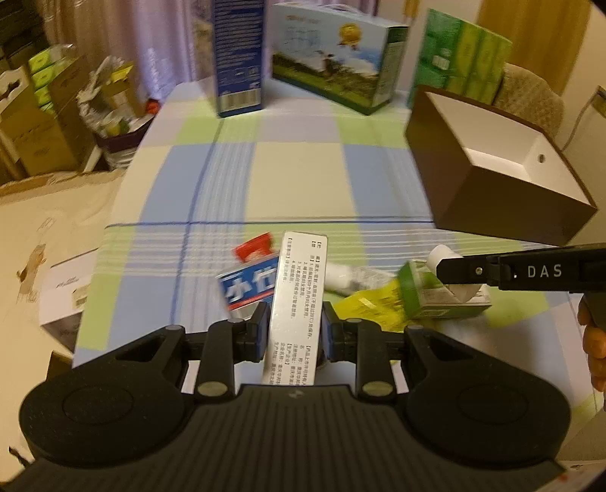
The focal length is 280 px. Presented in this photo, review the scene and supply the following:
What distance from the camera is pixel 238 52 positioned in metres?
0.400

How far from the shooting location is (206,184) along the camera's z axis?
0.388 metres

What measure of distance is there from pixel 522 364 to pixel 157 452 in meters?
0.398

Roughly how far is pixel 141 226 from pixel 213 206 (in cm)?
10.3

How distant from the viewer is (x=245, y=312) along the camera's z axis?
0.248m

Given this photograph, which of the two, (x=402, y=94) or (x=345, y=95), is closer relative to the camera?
(x=345, y=95)

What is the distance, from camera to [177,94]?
1.820ft

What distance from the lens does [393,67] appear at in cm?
49.0

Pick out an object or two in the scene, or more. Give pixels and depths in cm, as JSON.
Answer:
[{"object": "brown box", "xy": [492, 197], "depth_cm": 30.4}, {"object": "blue carton", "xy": [239, 57], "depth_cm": 40.8}, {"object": "bench", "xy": [295, 182], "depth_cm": 40.2}]

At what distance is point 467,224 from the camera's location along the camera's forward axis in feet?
1.165

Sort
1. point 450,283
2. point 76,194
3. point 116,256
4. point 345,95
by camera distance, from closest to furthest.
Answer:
point 450,283 → point 116,256 → point 345,95 → point 76,194

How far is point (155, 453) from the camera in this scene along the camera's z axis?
0.036 m

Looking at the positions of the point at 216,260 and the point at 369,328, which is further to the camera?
the point at 216,260

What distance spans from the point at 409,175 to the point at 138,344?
45.2cm

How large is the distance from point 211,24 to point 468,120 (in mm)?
508

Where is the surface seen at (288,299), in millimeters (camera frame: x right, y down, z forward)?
(-4, 30, 143)

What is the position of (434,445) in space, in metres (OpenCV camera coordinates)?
(0.027, 0.040, 0.039)

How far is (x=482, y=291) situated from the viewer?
275mm
